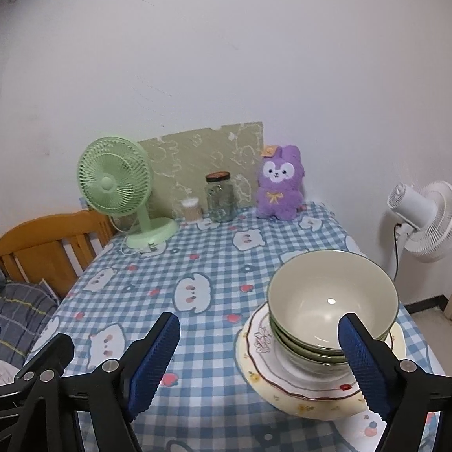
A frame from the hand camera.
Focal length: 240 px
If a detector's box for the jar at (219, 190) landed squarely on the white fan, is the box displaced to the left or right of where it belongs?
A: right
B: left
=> A
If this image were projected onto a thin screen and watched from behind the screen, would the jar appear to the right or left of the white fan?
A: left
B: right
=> B
